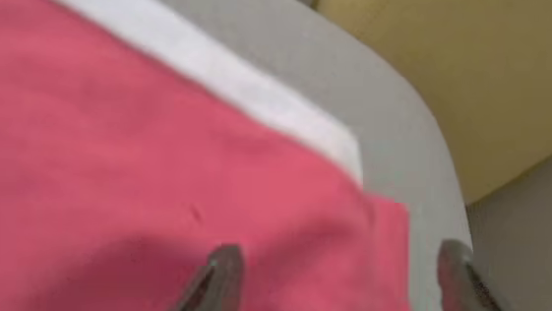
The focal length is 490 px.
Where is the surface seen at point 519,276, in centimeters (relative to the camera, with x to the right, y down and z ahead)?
(28.7, 14.1, 53.3)

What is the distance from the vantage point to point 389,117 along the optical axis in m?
0.32

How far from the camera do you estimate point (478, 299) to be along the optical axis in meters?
0.08

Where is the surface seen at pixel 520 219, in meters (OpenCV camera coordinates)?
(0.295, 0.076, 0.553)

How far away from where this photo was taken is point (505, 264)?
55.5cm

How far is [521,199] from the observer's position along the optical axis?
55.8cm

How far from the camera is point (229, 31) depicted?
0.27m

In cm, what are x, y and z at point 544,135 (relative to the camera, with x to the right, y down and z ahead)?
(28.7, -2.3, 49.5)

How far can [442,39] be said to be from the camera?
43.2 centimetres

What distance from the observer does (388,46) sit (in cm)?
44.7

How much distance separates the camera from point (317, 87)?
0.946 feet

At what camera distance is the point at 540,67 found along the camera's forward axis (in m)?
0.43
